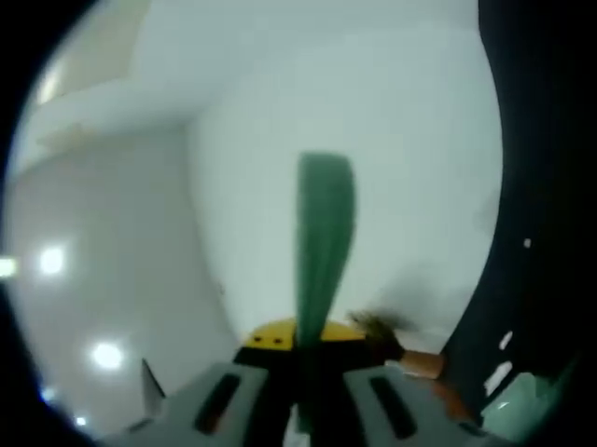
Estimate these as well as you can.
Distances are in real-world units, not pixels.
(1) Tell me the distance between point (173, 308) and point (221, 359).
Solution: About 94.7cm apart.
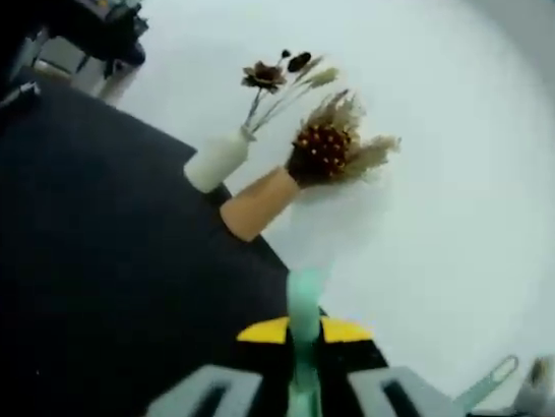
(2) Tell me the distance between point (136, 230) and point (232, 96).
Solution: About 50.6cm apart.
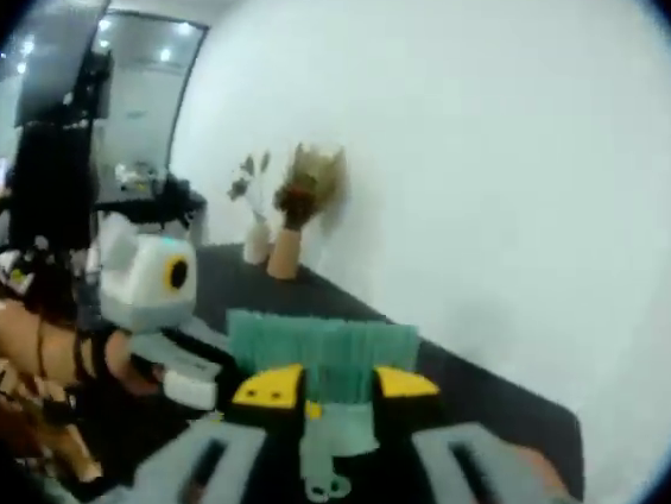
(3) Tell me the distance between point (215, 128) and point (425, 131).
Solution: About 122.1cm apart.
